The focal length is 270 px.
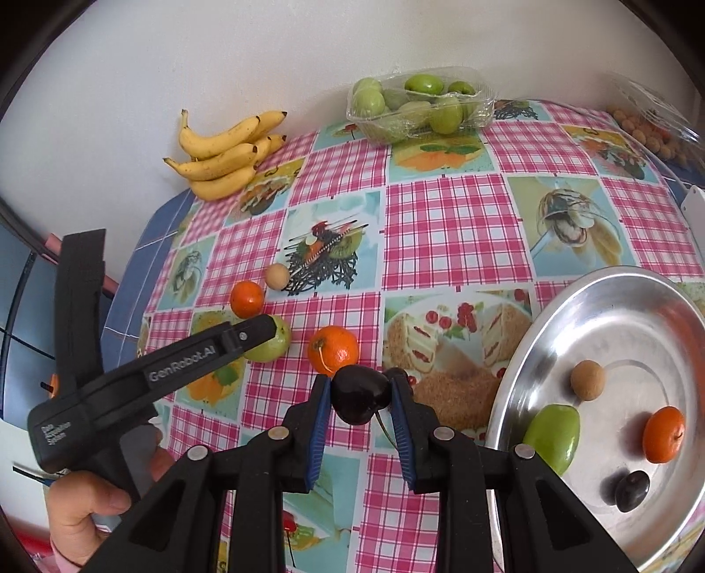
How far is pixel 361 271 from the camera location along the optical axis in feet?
0.772

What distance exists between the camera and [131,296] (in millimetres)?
429

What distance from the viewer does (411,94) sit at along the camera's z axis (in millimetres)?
238

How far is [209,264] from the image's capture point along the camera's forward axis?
33.4cm

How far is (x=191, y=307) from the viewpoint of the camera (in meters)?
0.311

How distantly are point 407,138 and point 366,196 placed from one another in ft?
0.343

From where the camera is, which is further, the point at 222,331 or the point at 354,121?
the point at 354,121

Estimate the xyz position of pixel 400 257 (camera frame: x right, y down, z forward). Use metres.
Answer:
(0.037, -0.046, 0.228)

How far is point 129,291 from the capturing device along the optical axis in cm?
44.6

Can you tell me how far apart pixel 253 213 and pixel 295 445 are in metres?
0.335

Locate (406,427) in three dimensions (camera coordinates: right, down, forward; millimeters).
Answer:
(17, 40, 85)

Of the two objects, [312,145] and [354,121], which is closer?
[354,121]

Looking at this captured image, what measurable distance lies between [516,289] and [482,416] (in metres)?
0.096

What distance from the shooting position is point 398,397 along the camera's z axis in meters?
0.102

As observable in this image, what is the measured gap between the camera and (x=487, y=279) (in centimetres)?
19.0

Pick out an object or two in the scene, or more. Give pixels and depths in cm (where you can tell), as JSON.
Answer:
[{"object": "green oblong fruit", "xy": [553, 437], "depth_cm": 10.8}, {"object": "dark glossy cherry", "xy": [361, 395], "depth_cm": 11.1}, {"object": "round steel tray", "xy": [616, 309]}]

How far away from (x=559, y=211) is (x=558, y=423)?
7.30 inches

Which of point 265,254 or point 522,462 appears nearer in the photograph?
point 522,462
